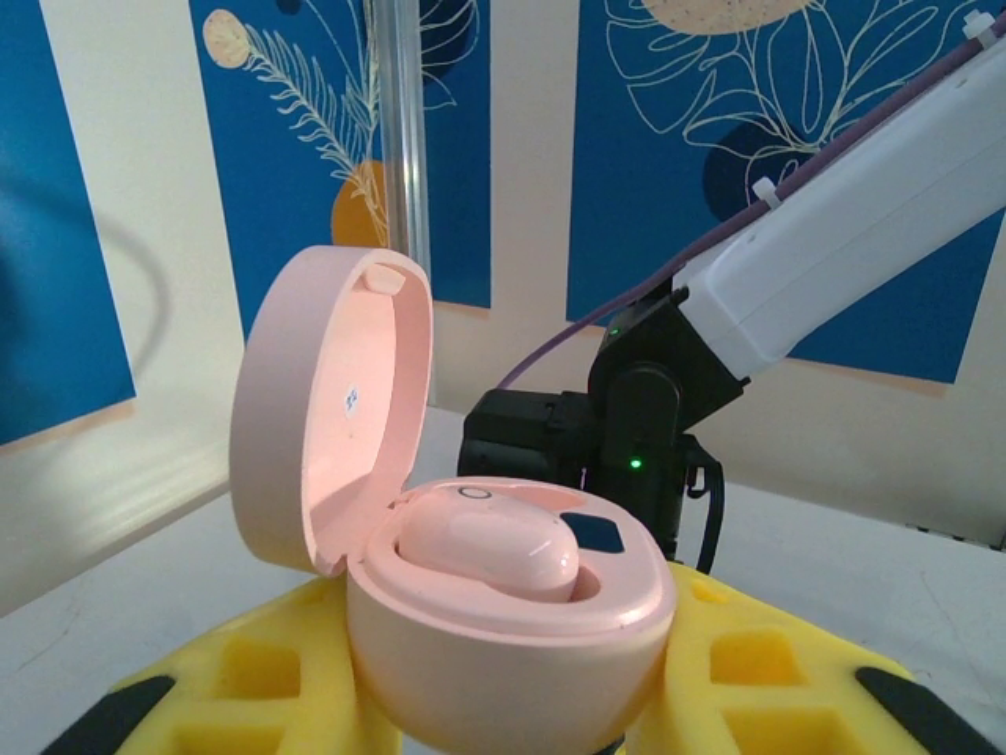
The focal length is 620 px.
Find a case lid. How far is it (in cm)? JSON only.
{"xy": [362, 394], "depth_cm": 9.5}
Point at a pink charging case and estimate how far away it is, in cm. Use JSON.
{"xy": [480, 669], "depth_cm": 5.8}
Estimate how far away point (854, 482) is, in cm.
67.7
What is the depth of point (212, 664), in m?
0.06
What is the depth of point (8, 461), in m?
0.49
